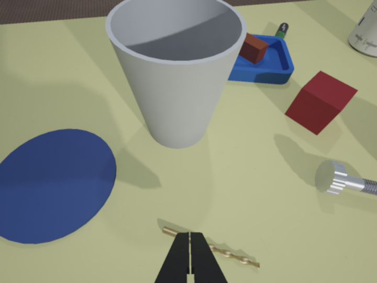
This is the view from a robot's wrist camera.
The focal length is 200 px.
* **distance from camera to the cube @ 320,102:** 193 mm
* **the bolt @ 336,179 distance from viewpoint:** 161 mm
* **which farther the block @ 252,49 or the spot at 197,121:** The block @ 252,49
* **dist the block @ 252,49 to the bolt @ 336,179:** 183 mm
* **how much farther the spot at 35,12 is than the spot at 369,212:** 1370 mm
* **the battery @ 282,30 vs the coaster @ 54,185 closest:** The coaster
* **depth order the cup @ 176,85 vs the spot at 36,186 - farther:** The spot at 36,186
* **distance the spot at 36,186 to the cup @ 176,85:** 148 mm
